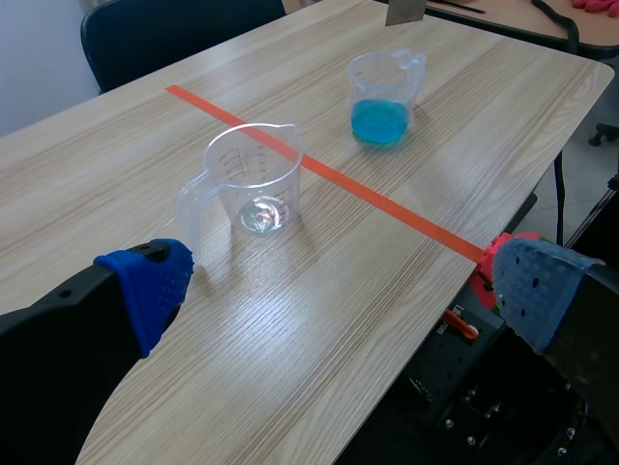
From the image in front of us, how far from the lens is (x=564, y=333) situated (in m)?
0.09

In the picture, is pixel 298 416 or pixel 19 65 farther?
pixel 19 65

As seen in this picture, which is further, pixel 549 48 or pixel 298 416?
pixel 549 48

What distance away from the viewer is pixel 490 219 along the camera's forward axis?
0.41 meters

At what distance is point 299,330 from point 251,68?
49.8cm

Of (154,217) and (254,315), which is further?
(154,217)

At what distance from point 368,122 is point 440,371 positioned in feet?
1.15

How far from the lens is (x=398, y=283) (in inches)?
14.34

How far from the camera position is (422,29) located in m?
0.74

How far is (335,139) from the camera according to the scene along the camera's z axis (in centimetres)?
51.3

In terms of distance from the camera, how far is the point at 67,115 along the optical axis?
56.4 centimetres

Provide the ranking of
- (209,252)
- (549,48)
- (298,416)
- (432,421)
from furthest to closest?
1. (549,48)
2. (432,421)
3. (209,252)
4. (298,416)

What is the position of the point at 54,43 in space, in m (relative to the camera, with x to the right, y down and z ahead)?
(-1.193, -0.914, 1.741)

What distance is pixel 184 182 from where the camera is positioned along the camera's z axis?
0.46m

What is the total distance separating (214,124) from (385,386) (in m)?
0.42

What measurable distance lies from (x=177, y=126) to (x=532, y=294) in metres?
0.54

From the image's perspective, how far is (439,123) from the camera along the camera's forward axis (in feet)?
1.75

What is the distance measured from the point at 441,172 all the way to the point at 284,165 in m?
0.20

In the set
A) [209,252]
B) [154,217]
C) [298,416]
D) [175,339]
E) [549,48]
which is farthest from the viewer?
[549,48]

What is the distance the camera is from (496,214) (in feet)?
1.38

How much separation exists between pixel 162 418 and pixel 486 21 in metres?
0.88

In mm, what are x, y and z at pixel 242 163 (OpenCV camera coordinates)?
(-74, -82, 404)

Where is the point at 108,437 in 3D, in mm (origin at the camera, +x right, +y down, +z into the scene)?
(-152, 148, 282)
